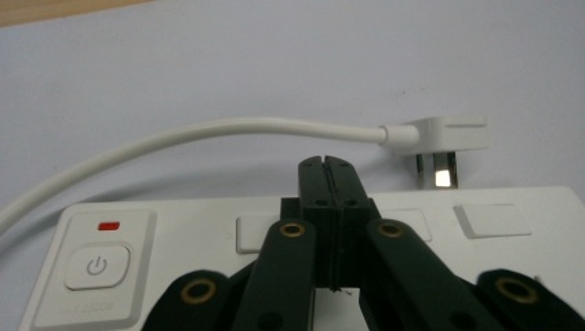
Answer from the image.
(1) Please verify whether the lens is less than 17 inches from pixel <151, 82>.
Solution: Yep.
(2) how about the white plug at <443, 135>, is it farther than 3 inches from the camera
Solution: Yep.
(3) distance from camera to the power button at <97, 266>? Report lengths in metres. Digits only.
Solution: 0.095
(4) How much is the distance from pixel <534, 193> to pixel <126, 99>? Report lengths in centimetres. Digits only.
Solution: 21.6
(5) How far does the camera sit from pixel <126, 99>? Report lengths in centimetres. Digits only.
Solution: 17.5
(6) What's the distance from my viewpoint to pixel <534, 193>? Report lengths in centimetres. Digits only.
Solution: 13.3
